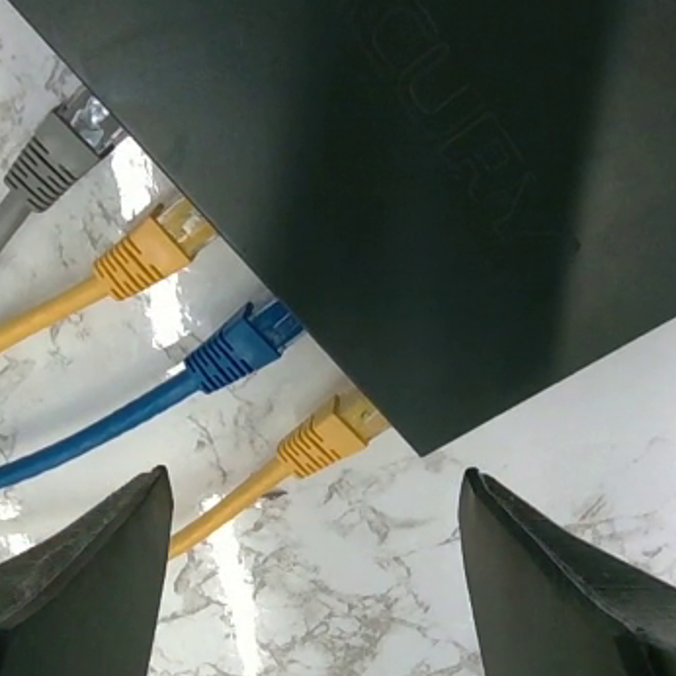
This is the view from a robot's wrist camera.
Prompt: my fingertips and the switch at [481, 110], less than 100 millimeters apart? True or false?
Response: True

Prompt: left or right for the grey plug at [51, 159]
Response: Left

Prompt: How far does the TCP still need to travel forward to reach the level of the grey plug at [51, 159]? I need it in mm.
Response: Approx. 58 millimeters

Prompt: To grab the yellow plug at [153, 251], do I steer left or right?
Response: Left

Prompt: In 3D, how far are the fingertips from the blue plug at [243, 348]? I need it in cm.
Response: Approx. 4.4 centimeters

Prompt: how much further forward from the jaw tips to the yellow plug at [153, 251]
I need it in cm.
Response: Approx. 4.9 centimeters

